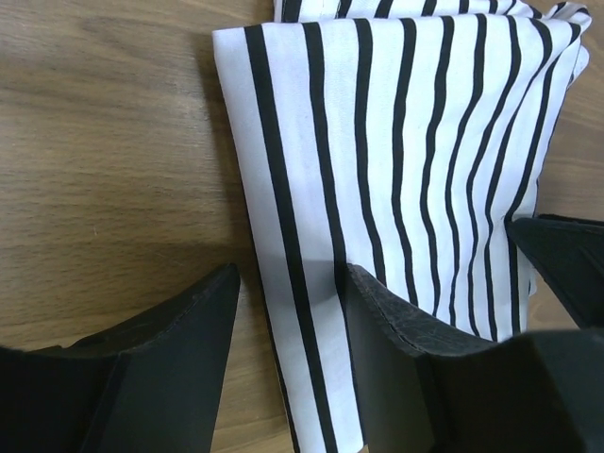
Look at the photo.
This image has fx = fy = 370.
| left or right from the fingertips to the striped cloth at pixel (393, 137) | Right. |
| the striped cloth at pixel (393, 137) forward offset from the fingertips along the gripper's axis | 0.06 metres. |
